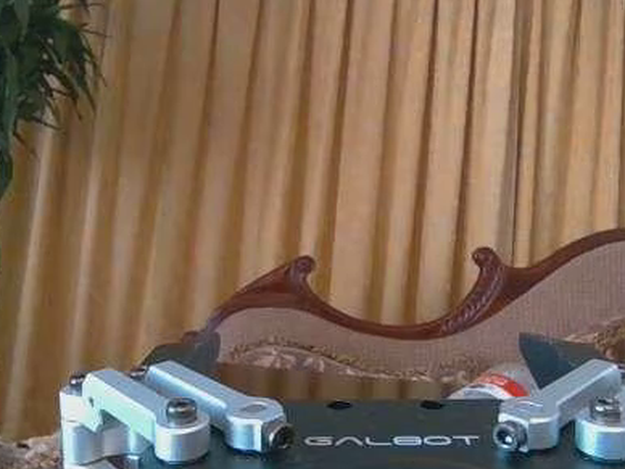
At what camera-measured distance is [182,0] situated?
247.3 cm

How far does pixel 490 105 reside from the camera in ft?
7.964

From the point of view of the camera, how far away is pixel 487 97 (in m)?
2.431

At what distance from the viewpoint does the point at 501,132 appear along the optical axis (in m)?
2.423

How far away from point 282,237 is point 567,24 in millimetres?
1437

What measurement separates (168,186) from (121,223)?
228 mm

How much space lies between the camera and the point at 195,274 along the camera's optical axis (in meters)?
2.500

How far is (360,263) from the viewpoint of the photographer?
246.4 cm

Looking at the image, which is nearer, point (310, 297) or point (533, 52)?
point (310, 297)

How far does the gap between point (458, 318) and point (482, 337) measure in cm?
9.1

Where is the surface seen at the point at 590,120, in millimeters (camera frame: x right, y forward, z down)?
(1129, 2500, -464)

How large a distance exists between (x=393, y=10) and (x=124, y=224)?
135.4cm

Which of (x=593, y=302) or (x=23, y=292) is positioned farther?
(x=23, y=292)

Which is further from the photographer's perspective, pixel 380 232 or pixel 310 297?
pixel 380 232

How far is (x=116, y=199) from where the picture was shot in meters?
2.483

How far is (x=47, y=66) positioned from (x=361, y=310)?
1369 mm

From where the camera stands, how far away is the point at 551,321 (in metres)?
1.879

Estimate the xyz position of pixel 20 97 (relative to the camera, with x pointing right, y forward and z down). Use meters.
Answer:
(-0.808, 1.761, -0.380)

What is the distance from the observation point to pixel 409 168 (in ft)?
8.089

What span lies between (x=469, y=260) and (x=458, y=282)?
0.325 ft

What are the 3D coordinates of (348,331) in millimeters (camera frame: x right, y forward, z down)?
(110, 1915, 288)
